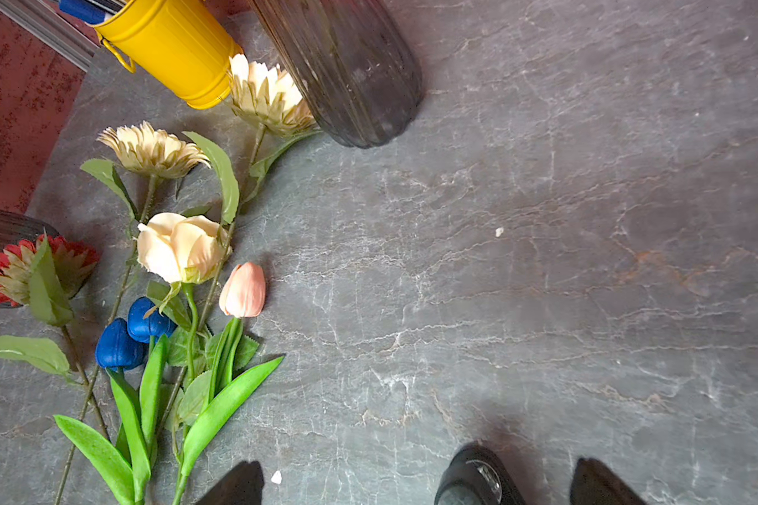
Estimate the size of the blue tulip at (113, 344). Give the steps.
Physical size: about 4.1 cm
Opposite edges: (103, 332), (133, 367)
Apparent size = sqrt((133 - 103)^2 + (367 - 332)^2) = 46 px
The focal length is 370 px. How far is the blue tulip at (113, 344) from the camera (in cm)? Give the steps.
Distance = focal length * physical size / apparent size = 370 * 4.1 / 46 = 33.0 cm
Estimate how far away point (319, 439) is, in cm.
28.1
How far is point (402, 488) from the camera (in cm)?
25.1
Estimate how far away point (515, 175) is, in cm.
28.7
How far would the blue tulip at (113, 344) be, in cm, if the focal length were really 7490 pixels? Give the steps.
Distance = focal length * physical size / apparent size = 7490 * 4.1 / 46 = 667.6 cm
